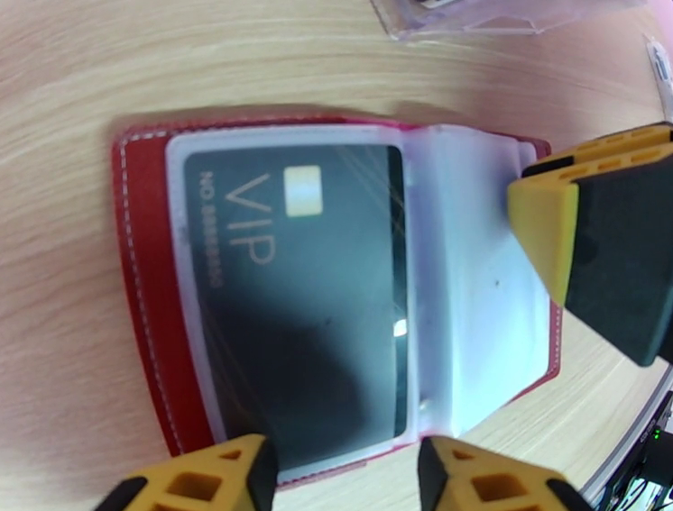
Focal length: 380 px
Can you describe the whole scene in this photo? An open red holder with white stitching and clear plastic sleeves lies on a light wood-grain surface, with a dark card marked VIP in one sleeve. Yellow and black gripper parts show at the bottom, and another yellow and black piece reaches in from the right. Part of a clear plastic item is visible at the top edge.
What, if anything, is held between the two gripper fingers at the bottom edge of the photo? Nothing
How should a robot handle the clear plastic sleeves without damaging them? Use a light grip and move slowly so the thin plastic doesn't crease or tear.
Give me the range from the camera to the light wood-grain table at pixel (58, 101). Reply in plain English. Depth: 2.7 inches.
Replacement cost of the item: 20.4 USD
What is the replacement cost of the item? The replacement cost is 20.4 USD.
